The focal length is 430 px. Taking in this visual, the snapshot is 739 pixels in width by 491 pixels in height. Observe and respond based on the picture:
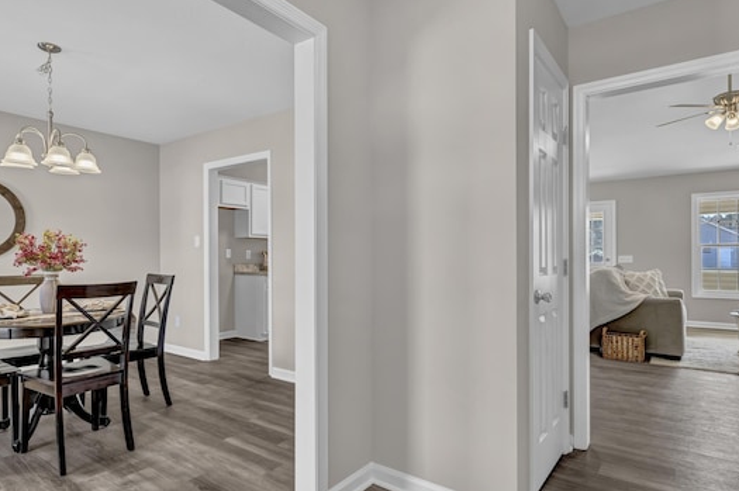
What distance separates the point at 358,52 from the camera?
2201 mm

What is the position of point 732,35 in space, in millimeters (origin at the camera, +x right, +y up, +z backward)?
(1879, 1083, -2334)

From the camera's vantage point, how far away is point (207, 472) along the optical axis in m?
2.21

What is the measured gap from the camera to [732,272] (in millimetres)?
7229

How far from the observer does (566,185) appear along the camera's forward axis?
261 cm

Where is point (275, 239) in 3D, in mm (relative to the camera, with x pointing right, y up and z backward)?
(-945, 51, -4240)

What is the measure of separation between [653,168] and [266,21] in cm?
733

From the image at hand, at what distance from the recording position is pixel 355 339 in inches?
83.0

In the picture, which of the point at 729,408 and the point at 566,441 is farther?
the point at 729,408

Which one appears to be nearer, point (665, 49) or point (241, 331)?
point (665, 49)

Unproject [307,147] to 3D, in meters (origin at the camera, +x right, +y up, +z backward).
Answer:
(-0.28, 0.44, -1.92)

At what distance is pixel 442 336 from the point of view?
6.49 feet

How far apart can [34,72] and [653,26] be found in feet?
13.9

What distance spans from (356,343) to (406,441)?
20.7 inches

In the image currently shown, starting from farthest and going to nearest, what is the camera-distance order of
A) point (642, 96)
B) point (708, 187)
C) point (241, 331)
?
point (708, 187)
point (241, 331)
point (642, 96)

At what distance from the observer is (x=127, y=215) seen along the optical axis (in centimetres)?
507

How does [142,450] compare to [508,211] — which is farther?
[142,450]

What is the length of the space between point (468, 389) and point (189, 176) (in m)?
4.37

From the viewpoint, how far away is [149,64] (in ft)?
10.3

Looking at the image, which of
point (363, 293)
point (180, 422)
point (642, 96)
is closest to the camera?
point (363, 293)

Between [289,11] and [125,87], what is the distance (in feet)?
8.16

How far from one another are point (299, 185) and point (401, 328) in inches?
33.7

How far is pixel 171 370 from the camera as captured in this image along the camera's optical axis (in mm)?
4269
